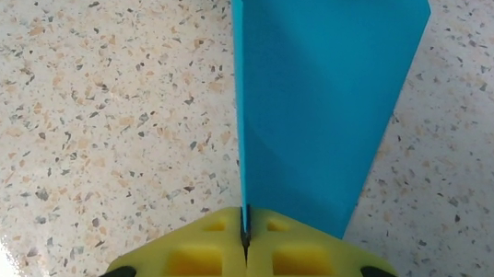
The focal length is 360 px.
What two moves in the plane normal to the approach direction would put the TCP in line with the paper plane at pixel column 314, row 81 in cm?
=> The planar move that aligns the end effector with the paper plane at pixel column 314, row 81 is 2.6 cm right and 1.7 cm up.
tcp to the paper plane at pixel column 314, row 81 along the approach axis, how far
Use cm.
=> The axial distance from the jaws to the paper plane at pixel column 314, row 81 is 5.6 cm.
